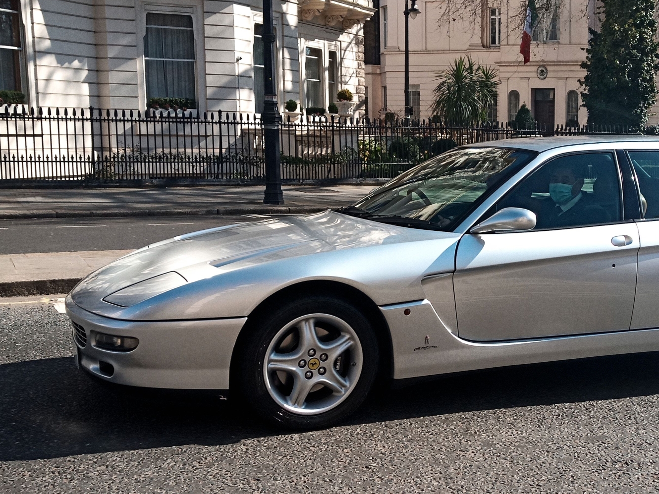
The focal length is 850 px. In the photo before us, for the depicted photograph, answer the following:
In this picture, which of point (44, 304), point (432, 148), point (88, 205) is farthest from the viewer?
point (432, 148)

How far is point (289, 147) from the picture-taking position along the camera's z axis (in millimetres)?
26128

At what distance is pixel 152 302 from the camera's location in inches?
164

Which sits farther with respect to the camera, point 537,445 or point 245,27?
point 245,27

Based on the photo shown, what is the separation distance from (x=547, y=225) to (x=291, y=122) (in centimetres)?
1916

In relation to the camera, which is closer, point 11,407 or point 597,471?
point 597,471

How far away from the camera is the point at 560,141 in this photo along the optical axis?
17.2 feet

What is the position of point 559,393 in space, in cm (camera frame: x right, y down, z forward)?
(136, 86, 493)

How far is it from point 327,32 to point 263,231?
97.0 ft

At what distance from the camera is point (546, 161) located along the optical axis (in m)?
4.96

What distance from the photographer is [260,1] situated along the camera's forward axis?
2693 centimetres

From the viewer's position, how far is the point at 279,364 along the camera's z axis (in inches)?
166

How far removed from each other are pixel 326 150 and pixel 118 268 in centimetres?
1977

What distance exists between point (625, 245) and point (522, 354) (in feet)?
2.92

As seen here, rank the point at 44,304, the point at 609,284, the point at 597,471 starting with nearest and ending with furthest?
the point at 597,471 < the point at 609,284 < the point at 44,304

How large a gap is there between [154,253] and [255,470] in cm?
162

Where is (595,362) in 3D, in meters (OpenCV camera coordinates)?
(1.80, 0.78, 5.65)

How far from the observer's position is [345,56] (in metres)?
35.3

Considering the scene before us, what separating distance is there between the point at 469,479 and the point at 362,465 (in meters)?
0.50

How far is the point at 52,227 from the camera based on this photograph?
13569 millimetres

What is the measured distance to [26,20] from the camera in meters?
22.7

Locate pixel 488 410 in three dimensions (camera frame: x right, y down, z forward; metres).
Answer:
(0.88, 0.90, 4.66)

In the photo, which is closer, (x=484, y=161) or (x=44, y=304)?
(x=484, y=161)
